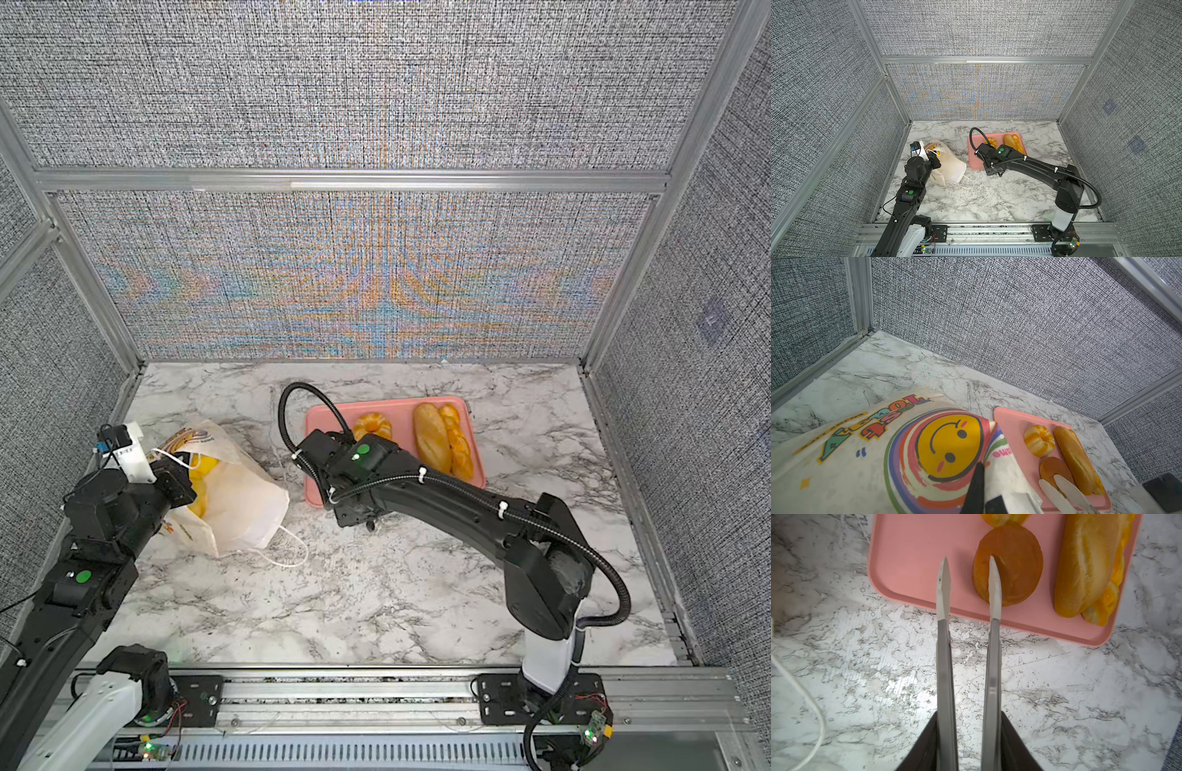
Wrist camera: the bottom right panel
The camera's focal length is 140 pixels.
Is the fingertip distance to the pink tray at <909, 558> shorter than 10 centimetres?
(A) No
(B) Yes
(A) No

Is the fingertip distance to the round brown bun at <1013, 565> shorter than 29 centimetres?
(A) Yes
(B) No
(A) Yes

